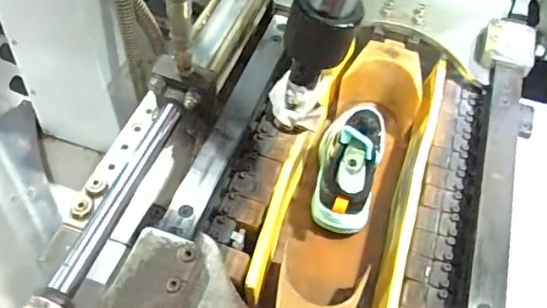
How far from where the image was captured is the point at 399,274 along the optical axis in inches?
20.24

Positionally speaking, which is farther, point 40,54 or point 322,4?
point 40,54

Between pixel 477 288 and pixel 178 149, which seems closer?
pixel 477 288

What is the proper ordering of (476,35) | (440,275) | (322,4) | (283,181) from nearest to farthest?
1. (322,4)
2. (440,275)
3. (283,181)
4. (476,35)

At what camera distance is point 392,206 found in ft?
2.127

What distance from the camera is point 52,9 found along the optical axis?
2.267 ft

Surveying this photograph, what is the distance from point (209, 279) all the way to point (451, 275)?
0.796 feet

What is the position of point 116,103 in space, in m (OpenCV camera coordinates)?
(-0.237, -0.076, 0.760)

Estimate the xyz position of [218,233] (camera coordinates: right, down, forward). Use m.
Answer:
(-0.058, 0.083, 0.525)

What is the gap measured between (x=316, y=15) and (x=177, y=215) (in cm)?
23.7

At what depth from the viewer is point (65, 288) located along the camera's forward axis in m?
0.428

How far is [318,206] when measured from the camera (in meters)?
0.615

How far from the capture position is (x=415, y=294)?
1.633 feet

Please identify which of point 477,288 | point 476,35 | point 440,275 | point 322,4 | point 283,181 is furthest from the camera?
point 476,35

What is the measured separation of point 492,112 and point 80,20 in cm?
51.9

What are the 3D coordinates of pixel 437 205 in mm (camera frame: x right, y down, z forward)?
(183, 57, 561)

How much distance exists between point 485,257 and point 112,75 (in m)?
0.552

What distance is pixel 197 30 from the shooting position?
60.8cm

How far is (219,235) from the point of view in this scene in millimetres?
525

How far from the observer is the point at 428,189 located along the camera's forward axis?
0.575 meters

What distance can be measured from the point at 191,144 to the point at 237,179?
0.243 feet

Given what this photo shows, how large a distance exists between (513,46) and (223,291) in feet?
1.599
